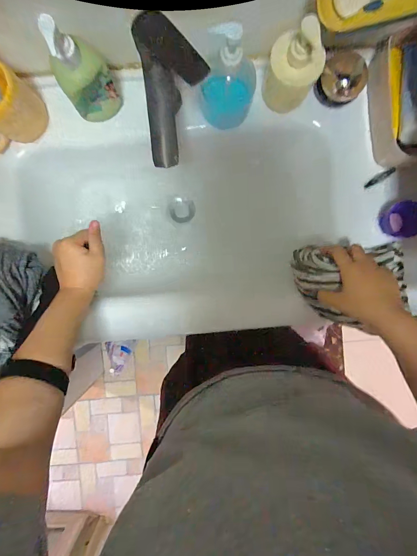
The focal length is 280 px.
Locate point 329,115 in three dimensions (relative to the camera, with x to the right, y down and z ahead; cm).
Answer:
(21.0, -28.1, 49.1)

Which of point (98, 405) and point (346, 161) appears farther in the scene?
point (98, 405)

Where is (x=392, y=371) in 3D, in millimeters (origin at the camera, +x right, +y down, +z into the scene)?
(237, 120, 366)

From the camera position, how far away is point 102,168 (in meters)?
0.574

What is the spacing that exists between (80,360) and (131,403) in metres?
0.325

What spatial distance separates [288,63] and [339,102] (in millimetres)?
126

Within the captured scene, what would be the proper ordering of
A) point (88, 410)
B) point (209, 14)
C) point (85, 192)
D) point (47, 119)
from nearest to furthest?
point (209, 14), point (47, 119), point (85, 192), point (88, 410)

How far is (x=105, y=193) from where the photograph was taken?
0.590 m

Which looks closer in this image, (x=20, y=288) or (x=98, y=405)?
(x=20, y=288)

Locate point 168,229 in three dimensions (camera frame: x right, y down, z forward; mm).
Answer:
(-86, -105, 619)

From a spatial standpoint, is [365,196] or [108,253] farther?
[108,253]

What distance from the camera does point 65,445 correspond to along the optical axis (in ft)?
4.331

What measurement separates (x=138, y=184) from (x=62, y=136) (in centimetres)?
15.8

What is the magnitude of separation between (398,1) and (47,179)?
1.961ft

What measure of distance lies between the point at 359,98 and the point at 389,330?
15.16 inches

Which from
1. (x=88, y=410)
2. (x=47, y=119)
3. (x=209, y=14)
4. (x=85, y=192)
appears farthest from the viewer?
(x=88, y=410)

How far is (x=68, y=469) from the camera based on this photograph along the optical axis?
1.381m

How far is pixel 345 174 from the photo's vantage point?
1.699ft

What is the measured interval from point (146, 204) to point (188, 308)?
24.5 cm

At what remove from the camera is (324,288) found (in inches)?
17.86

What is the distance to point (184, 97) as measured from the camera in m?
0.508

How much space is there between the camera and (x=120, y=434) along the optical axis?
4.483 feet

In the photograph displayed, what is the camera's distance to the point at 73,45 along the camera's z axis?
35.8 cm
